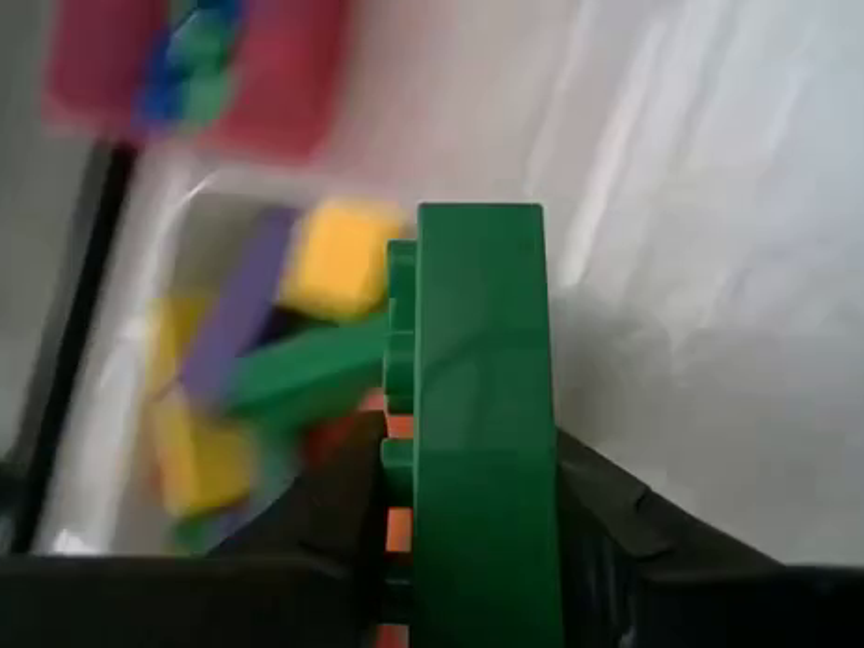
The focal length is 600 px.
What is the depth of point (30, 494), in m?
0.372
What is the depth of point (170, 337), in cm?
20.8
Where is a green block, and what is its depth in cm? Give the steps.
Position in the image: (486, 615)
Edge pixels: (414, 439), (553, 432)
Size in the image = √((553 - 414)² + (439 - 432)²) = 139 px
Real size ≈ 1.8 cm
Distance from the camera = focal length · real size / size in the image = 600 · 1.8 / 139 = 7.8 cm
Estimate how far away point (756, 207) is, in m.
0.198
